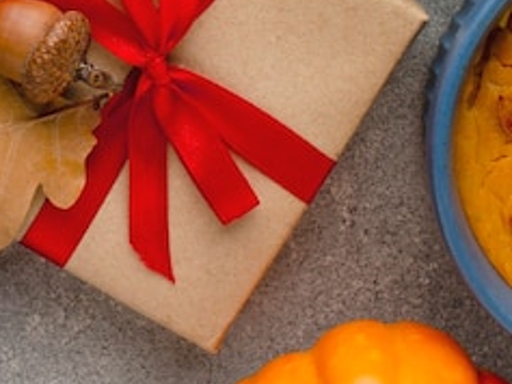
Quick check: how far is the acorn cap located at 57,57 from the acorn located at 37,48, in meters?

0.005 m

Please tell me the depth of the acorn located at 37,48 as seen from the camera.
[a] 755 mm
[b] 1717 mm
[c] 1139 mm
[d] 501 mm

[d] 501 mm

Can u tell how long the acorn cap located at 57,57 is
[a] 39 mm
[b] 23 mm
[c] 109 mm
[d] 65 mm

[b] 23 mm

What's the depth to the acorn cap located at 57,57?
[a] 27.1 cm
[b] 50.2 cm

[b] 50.2 cm

